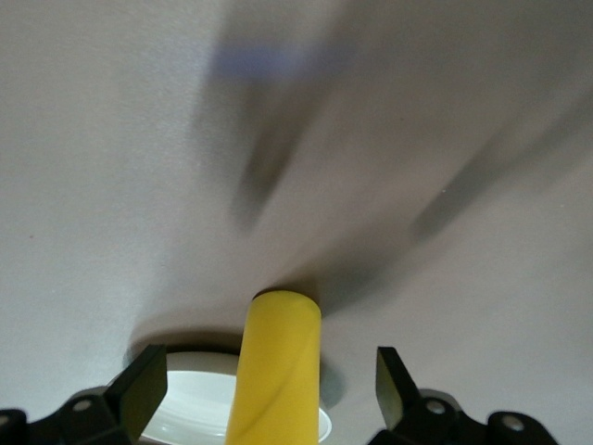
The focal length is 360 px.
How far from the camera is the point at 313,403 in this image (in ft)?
0.610

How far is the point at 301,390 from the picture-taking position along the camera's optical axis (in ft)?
0.597

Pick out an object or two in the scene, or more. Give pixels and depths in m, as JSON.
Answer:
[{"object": "bottle", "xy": [275, 371], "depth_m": 0.184}]

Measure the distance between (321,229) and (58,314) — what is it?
20.9cm

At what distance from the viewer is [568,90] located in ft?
0.428

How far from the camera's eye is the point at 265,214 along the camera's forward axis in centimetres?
17.9

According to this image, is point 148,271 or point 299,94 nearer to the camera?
point 299,94

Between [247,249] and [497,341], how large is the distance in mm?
189

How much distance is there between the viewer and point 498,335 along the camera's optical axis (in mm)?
245

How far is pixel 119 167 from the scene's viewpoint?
0.165m

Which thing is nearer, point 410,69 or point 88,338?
point 410,69

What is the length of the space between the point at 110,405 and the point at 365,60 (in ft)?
0.469

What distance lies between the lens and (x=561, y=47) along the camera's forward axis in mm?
121

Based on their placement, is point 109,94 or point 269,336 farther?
point 269,336

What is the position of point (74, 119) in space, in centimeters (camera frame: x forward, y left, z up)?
(14.9, 9.4, 4.4)

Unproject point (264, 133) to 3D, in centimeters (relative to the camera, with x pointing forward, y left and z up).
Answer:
(14.9, 1.4, 3.7)

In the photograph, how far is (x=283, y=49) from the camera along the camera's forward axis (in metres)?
0.126

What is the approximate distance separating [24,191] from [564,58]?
240 millimetres
